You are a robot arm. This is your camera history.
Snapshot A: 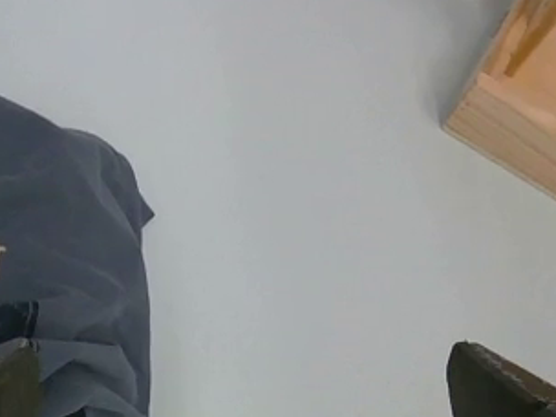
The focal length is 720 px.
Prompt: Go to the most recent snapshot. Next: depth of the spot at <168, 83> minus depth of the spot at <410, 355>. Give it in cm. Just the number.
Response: 7

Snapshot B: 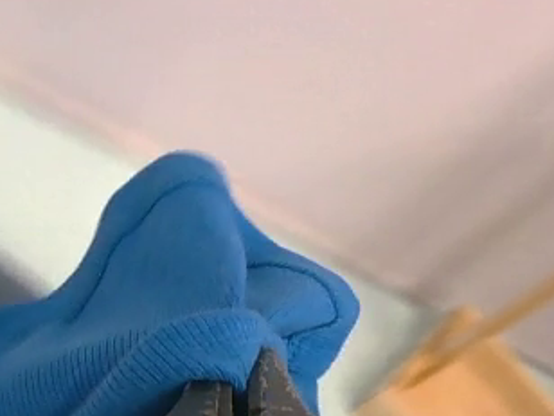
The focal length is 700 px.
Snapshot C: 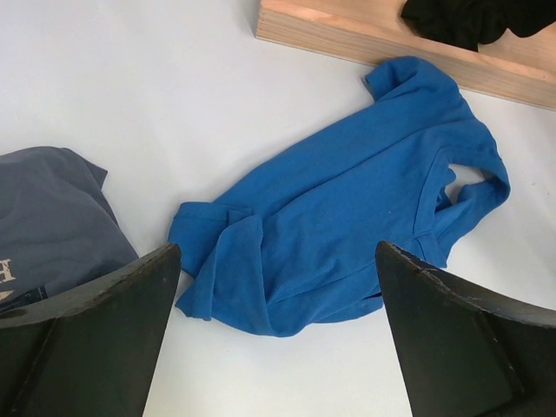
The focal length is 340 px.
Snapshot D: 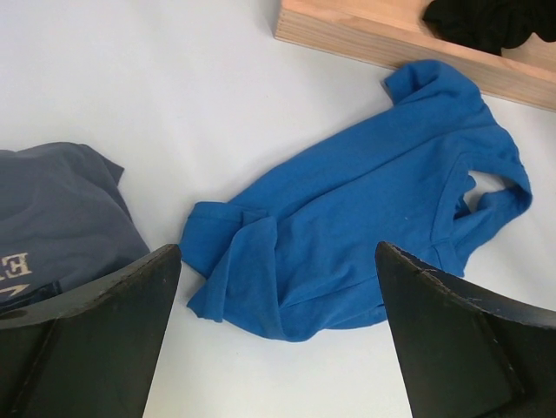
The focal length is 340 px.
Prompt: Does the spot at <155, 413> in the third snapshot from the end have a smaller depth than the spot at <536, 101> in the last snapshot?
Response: yes

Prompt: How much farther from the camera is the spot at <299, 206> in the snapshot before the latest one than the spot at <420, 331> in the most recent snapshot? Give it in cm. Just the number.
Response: 27

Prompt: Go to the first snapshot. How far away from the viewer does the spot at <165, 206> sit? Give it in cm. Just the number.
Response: 46

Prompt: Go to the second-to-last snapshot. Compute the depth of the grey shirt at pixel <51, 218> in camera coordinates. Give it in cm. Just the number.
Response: 28

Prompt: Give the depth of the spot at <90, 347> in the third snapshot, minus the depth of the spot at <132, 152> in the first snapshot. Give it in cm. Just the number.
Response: -39

